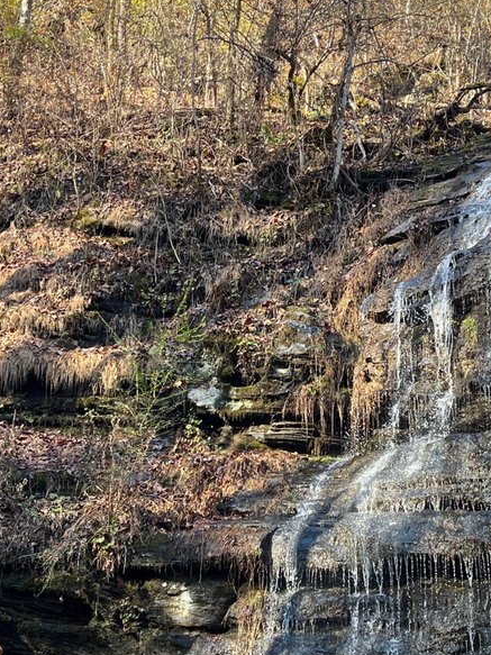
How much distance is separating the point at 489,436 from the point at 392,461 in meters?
1.11

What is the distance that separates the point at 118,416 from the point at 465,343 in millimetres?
4340

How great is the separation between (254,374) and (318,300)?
5.05 ft

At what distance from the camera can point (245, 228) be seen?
55.0ft

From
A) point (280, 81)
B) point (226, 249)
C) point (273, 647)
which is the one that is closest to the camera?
point (273, 647)

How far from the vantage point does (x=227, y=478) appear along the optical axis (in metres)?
12.8

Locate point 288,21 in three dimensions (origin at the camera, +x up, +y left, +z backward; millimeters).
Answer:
(5001, -737, -18996)

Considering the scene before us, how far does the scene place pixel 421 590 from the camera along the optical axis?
10.2 meters

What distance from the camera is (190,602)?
1121 centimetres

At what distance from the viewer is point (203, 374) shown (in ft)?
47.0

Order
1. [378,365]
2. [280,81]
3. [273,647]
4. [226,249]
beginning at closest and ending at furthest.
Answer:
[273,647]
[378,365]
[226,249]
[280,81]

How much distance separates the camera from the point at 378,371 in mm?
13532

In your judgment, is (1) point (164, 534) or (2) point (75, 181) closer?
(1) point (164, 534)

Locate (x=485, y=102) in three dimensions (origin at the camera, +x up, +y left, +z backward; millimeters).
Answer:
(3891, -4198, -19581)

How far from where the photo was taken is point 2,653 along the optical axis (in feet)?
38.0

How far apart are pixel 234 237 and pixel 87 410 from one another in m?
3.88

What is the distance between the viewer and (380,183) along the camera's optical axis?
1761 centimetres

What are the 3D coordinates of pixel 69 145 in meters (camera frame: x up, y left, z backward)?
(2.72, 2.64, -17.55)

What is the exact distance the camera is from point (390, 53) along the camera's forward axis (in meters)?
19.4

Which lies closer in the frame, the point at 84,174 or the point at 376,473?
the point at 376,473

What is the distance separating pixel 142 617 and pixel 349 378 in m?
4.08

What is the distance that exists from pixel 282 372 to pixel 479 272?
272cm

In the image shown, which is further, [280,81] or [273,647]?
[280,81]
